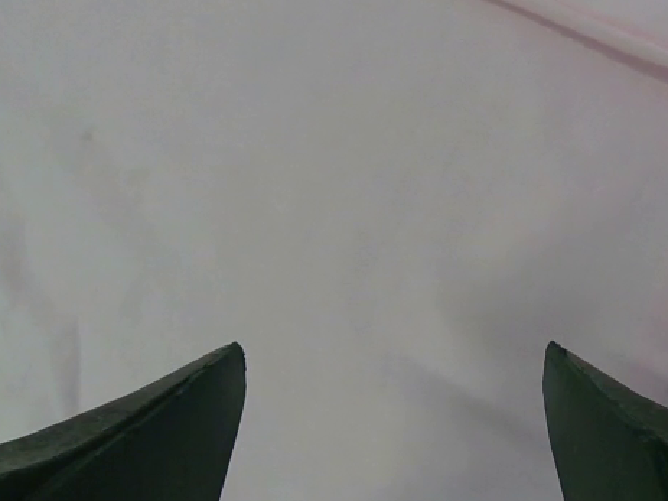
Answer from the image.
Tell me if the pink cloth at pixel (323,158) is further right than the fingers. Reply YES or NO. NO
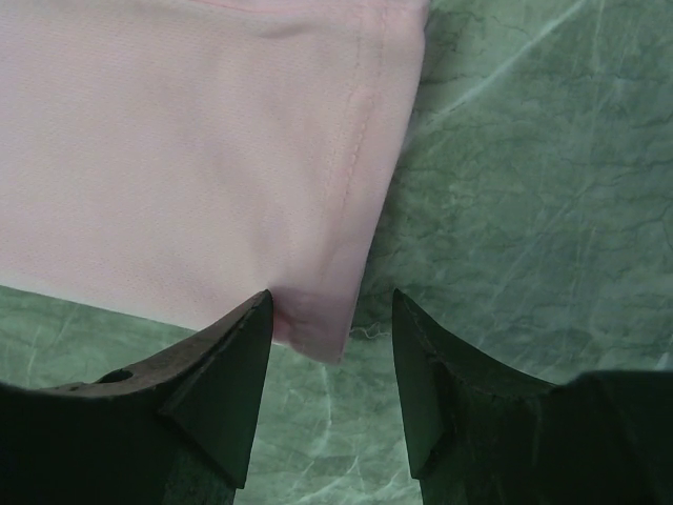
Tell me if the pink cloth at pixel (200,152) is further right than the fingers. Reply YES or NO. NO
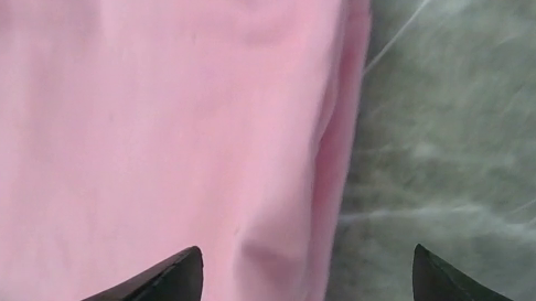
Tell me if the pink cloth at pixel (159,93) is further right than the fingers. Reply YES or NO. NO
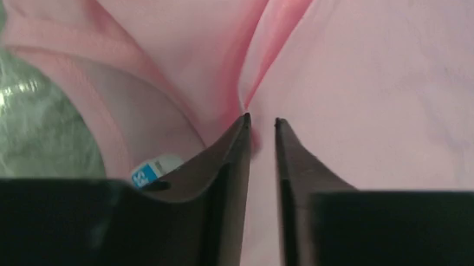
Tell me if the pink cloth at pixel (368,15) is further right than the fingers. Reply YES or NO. YES
